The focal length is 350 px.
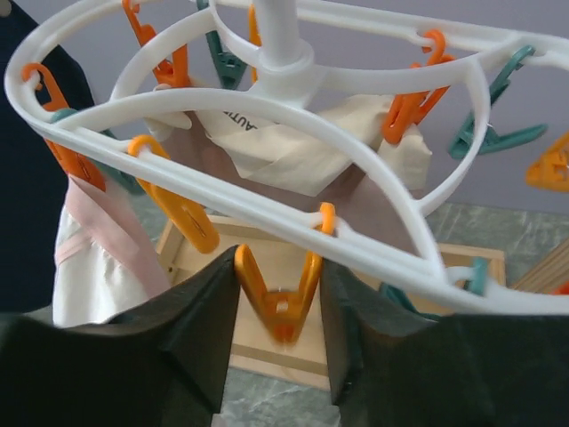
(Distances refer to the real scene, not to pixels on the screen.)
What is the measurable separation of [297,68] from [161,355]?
119mm

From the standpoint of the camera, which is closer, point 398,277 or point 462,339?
point 462,339

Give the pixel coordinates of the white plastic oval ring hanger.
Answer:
(267,212)

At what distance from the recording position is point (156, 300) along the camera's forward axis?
0.292ft

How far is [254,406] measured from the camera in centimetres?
52.2

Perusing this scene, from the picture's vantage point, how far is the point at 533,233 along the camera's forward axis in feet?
1.855

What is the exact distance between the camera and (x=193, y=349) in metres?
0.077

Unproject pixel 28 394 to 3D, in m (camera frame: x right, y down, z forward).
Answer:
(-0.026, 0.018, 0.035)

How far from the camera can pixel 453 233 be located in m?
0.591

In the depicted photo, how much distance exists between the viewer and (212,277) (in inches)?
4.15

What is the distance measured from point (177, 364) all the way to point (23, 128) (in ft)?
1.127

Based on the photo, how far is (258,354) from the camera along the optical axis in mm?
553

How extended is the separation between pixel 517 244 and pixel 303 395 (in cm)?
41.6

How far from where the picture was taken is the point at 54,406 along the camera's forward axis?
0.038m

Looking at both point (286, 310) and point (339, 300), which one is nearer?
point (339, 300)

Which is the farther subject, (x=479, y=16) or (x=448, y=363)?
(x=479, y=16)

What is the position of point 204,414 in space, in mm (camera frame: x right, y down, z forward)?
(-22, 53, 90)

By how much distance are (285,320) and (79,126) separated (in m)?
0.119
